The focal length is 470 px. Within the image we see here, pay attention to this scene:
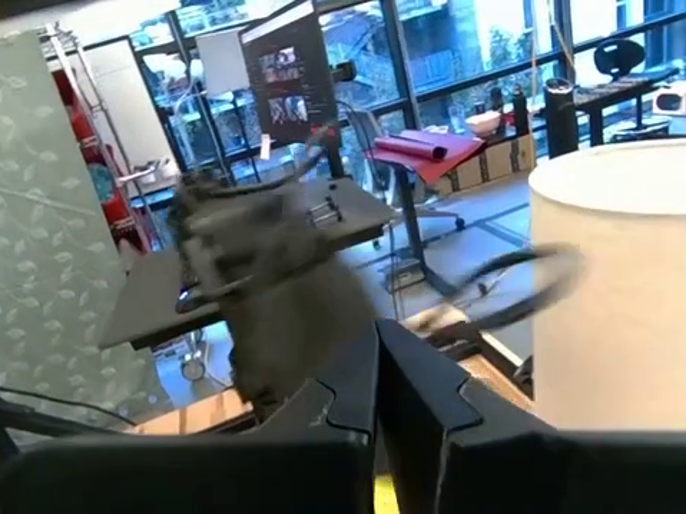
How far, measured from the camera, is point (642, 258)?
246 mm

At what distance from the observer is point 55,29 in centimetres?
198.4

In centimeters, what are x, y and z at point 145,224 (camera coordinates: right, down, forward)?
(-100.9, -16.7, 236.0)

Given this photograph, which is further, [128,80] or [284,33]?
[128,80]

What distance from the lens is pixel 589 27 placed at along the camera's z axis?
159.37 inches

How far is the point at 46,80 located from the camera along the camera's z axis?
191.2 centimetres

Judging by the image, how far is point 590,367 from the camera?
29.5 cm

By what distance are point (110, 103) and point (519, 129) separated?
237.7cm

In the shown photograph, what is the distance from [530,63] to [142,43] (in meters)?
3.143

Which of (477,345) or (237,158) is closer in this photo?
(477,345)

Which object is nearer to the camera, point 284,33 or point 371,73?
point 284,33

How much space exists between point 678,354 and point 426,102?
12.712 feet

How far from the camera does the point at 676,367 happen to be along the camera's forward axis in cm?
26.1

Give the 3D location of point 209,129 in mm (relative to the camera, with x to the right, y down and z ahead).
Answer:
(-967, -923, 3365)

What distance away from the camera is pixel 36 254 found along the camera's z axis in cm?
206.3

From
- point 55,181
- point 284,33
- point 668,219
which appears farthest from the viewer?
point 55,181

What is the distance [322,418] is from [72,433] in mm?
740

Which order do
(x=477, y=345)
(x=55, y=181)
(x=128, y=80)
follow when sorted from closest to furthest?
(x=477, y=345) < (x=55, y=181) < (x=128, y=80)

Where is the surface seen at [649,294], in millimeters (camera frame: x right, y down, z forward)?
(165, 20, 251)

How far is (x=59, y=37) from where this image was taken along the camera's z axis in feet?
6.621

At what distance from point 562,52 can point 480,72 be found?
78.7 centimetres

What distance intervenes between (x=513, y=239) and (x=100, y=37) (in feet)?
9.476

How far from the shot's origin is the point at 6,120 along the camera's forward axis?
1.899 meters
